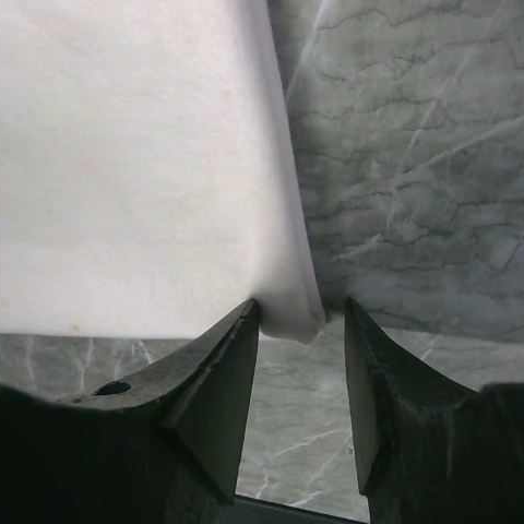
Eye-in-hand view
To grasp the cloth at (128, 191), the jaws have to slide left.
